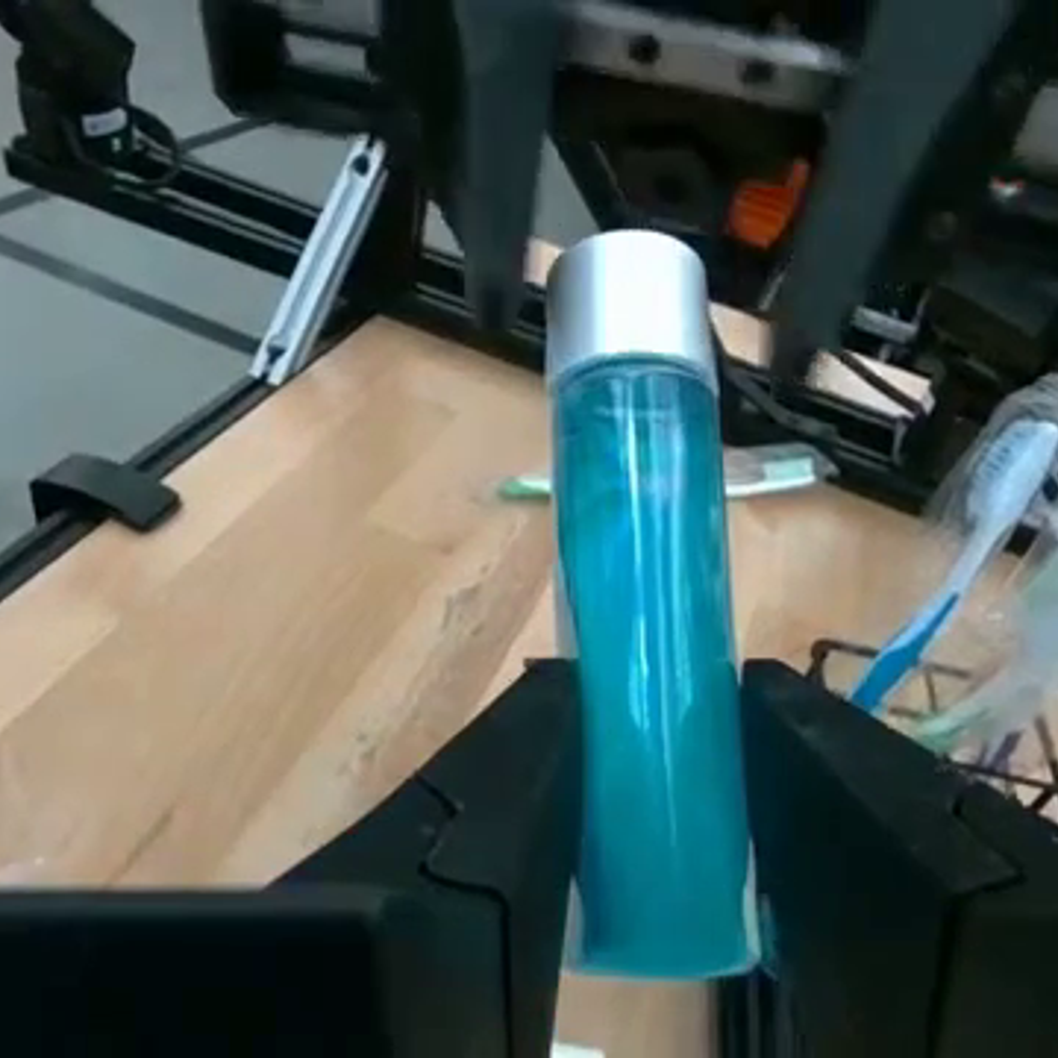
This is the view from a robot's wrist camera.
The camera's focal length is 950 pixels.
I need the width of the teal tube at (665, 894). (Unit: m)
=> 0.017 meters
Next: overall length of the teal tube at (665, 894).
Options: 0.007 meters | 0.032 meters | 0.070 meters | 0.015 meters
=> 0.070 meters
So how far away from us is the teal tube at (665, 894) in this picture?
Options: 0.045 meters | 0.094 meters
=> 0.094 meters
